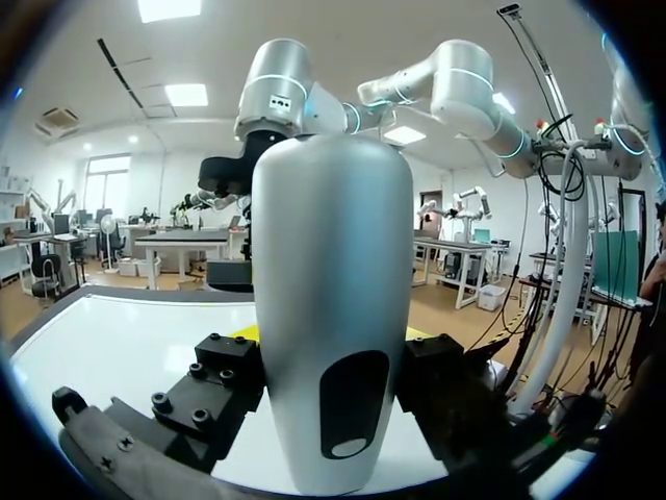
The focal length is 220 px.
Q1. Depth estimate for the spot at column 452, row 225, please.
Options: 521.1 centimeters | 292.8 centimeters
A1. 521.1 centimeters

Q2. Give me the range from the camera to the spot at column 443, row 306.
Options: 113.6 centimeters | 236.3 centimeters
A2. 236.3 centimeters

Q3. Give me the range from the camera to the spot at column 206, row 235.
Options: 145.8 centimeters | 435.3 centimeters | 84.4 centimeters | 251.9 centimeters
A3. 145.8 centimeters

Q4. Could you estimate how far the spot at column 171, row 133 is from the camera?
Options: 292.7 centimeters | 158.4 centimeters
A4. 292.7 centimeters

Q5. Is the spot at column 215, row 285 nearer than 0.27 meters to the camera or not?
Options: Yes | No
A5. Yes

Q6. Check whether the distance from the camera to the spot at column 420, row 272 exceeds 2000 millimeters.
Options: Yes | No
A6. Yes

